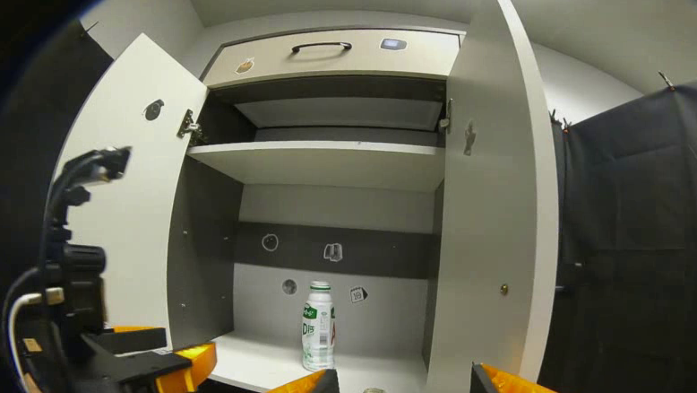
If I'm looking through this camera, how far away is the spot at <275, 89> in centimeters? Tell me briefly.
Depth: 54.5 cm.

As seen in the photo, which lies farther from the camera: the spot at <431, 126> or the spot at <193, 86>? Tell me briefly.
It would be the spot at <431, 126>.

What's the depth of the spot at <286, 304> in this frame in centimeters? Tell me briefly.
I'd estimate 68.0 cm.

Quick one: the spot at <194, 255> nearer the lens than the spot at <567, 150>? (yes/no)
Yes

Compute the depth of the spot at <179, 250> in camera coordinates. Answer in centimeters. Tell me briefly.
I'd say 49.0 cm.

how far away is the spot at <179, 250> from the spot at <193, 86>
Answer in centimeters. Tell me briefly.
Approximately 35.4 cm.

